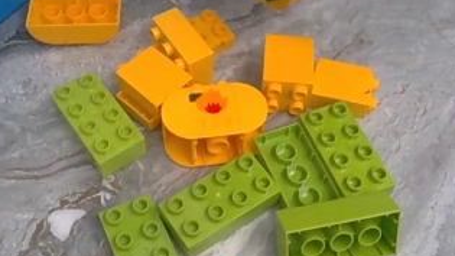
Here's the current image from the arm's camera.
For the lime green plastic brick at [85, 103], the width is 3 centimetres.
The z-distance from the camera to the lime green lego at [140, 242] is 31 centimetres.
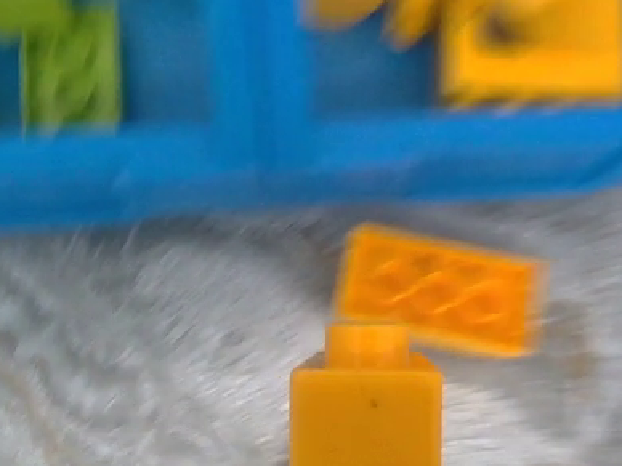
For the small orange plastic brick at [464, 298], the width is 3 centimetres.
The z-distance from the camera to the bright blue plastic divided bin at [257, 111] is 16 centimetres.
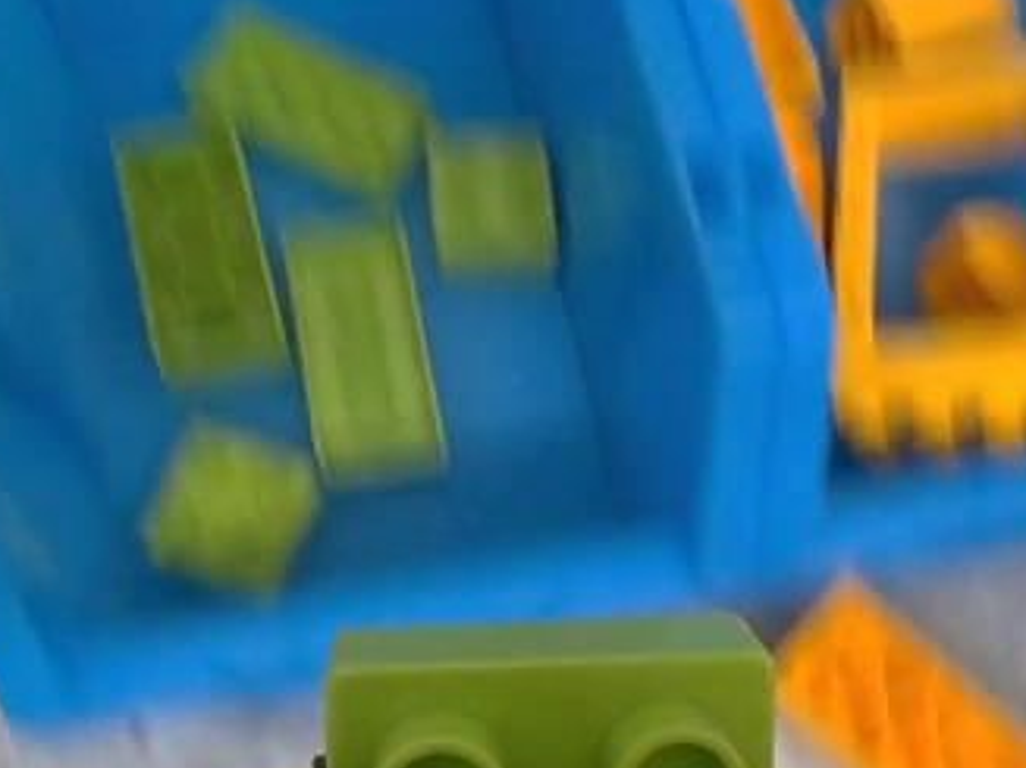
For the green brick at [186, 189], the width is 3 centimetres.
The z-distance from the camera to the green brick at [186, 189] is 31 centimetres.
